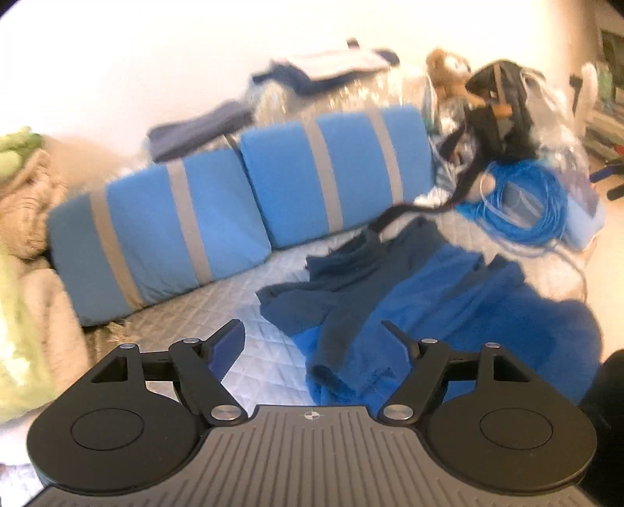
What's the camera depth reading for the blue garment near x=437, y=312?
51.1cm
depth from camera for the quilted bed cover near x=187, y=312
65.7cm
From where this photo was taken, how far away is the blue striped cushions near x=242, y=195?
70.8cm
